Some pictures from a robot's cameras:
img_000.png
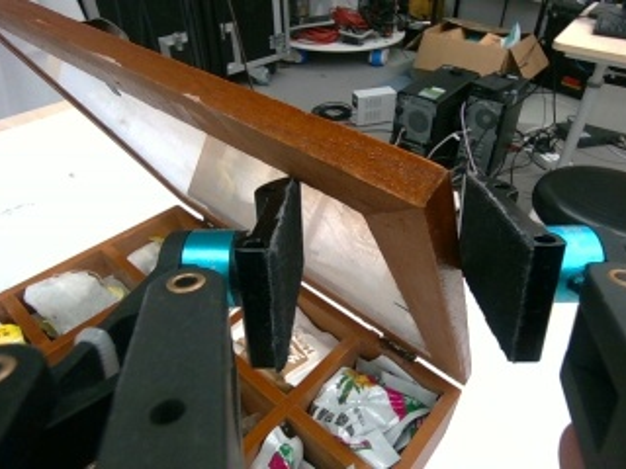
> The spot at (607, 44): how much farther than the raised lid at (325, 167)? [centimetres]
89.9
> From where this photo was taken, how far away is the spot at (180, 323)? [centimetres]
6.4
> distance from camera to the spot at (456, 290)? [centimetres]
12.2
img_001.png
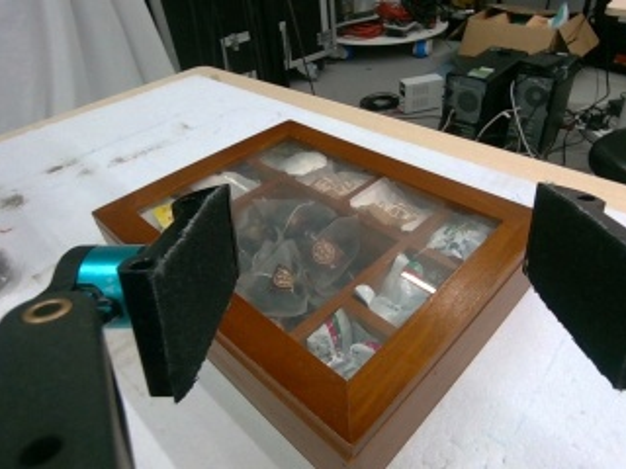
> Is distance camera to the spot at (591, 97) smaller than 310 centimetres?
yes
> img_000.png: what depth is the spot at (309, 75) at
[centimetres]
259.5
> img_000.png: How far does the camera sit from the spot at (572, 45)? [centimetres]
99.2
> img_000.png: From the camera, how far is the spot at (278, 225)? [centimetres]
8.7
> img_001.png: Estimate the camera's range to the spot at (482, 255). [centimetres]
24.5
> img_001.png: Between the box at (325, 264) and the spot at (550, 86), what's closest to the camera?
box at (325, 264)
